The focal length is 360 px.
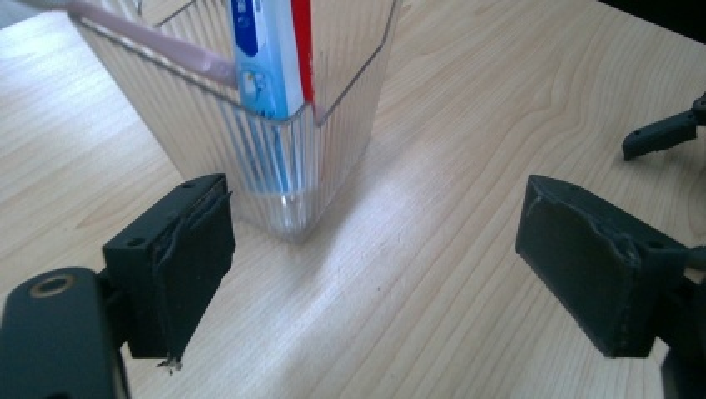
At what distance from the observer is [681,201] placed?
244mm

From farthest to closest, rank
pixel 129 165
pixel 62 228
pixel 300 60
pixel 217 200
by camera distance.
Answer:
pixel 129 165 > pixel 62 228 > pixel 300 60 > pixel 217 200

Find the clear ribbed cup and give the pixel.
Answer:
[275,140]

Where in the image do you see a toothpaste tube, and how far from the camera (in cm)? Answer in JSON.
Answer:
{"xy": [270, 57], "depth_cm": 16.0}

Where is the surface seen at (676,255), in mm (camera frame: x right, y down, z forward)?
(58, 10, 64)

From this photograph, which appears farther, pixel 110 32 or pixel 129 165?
pixel 129 165

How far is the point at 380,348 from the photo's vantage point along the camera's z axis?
0.182 metres

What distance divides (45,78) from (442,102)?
0.975 feet

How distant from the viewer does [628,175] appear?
0.253 m

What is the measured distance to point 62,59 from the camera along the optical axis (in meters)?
0.278

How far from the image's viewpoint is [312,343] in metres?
0.181

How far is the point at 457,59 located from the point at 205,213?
284 millimetres

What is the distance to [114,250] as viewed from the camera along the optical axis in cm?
6.5

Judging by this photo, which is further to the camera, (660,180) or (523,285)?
(660,180)

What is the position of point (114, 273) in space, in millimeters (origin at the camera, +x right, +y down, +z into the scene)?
(-44, 14, 67)

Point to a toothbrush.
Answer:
(152,37)

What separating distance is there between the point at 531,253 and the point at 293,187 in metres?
0.099

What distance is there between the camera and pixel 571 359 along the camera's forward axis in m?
0.185

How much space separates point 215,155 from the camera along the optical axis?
156 mm

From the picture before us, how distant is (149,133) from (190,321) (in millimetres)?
207
